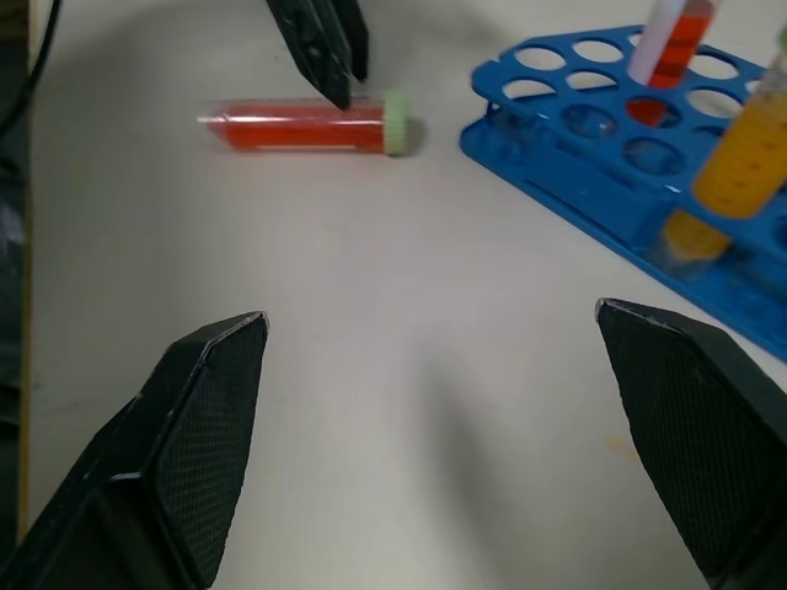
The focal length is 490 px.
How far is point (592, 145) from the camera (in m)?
0.240
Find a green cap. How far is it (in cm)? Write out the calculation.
Pixel: (395, 116)
Endpoints: (395, 91), (395, 155)
Apparent size = 155 − 91 = 64 px
Actual size ≈ 4.0 cm
Distance = focal length × actual size ÷ apparent size = 490 × 4.0 ÷ 64 = 30.6 cm
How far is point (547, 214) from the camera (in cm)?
27.5
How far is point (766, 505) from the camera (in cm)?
5.9
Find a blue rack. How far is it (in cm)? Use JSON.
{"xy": [569, 146], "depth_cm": 25.1}
